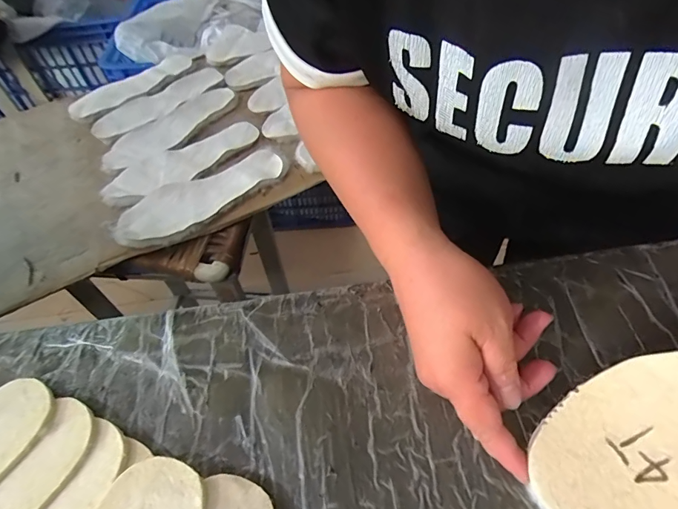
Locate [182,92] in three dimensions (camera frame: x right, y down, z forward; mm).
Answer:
(-302, -312, 800)

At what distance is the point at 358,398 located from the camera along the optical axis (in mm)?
286

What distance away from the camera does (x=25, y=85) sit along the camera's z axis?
1460 millimetres

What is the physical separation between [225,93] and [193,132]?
0.13 metres

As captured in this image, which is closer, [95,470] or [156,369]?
[95,470]

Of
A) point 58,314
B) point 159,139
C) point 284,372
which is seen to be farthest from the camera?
point 58,314

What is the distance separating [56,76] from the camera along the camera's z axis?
1176 millimetres

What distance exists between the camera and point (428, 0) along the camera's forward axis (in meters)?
0.23

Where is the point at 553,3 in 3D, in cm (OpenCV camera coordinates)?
(10.7, -12.5, 20.7)

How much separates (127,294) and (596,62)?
3.818 ft

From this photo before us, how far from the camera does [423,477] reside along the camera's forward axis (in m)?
0.26

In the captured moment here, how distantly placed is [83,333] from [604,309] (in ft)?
1.30

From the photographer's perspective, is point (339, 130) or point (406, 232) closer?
point (406, 232)

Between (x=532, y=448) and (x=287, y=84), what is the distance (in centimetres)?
32.5

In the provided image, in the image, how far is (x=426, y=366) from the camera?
24.4 cm

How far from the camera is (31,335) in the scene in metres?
0.32

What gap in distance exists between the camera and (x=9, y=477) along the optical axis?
0.25 meters

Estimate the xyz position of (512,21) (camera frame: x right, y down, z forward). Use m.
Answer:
(0.089, -0.119, 0.213)

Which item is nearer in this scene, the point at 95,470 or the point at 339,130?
the point at 95,470

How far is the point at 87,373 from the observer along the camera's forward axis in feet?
0.99

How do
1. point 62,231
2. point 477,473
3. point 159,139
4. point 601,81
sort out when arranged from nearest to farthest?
point 601,81 → point 477,473 → point 62,231 → point 159,139

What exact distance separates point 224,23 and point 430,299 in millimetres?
1054

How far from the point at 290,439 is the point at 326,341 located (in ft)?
0.23
